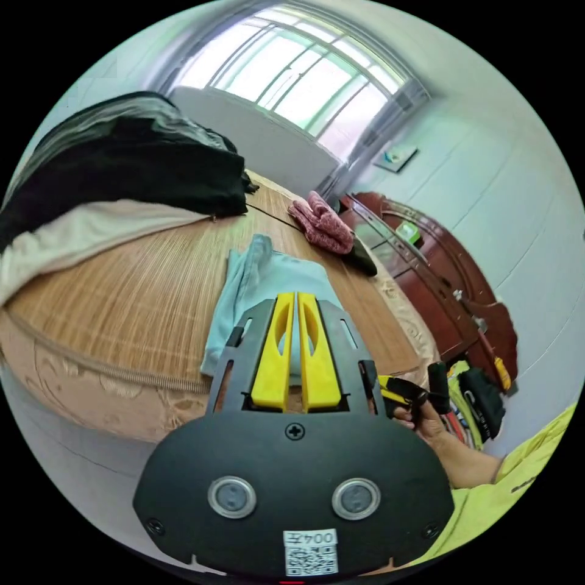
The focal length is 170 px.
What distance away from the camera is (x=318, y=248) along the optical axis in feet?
2.703

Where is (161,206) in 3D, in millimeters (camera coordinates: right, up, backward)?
(-335, 229, -320)

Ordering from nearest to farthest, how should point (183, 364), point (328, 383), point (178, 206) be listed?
1. point (328, 383)
2. point (183, 364)
3. point (178, 206)

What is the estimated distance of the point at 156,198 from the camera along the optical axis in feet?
0.997

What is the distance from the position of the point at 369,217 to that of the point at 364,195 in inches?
21.88

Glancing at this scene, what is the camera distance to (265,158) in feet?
5.350

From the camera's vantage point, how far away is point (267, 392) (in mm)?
63

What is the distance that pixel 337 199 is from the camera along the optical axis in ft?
6.760

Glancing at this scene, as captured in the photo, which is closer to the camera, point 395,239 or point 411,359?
point 411,359

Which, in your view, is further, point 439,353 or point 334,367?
point 439,353

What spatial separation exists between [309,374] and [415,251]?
4.417 ft

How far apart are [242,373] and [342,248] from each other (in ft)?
2.869

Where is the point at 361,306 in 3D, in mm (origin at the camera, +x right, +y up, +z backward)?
(270, -36, -663)

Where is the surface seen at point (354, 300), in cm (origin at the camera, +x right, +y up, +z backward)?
(24.2, -0.9, -66.7)

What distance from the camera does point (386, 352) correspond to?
1.736ft

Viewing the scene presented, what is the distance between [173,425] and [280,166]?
238.7 centimetres

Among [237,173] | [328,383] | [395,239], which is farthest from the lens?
[395,239]

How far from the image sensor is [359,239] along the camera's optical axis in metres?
1.419

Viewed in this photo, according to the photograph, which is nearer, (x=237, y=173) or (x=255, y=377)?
(x=255, y=377)

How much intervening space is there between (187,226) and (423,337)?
1093 millimetres

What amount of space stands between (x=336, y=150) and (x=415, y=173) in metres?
1.130

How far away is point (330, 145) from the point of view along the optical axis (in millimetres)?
1725

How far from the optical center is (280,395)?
0.062 meters
